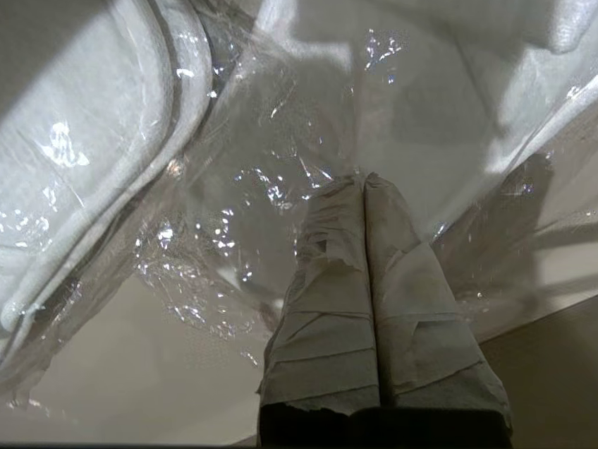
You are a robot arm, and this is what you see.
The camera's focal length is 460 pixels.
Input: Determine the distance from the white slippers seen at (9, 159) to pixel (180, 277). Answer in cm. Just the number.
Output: 7.2
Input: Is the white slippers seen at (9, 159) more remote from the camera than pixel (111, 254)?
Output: no
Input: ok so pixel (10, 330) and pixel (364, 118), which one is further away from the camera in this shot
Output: pixel (10, 330)
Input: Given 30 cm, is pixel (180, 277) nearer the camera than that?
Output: yes
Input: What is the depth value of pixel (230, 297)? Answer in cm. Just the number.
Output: 18.7
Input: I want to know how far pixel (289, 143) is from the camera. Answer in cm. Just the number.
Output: 14.3
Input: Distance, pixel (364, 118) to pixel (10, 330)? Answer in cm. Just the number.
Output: 16.9
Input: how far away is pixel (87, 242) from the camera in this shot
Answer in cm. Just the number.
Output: 17.2
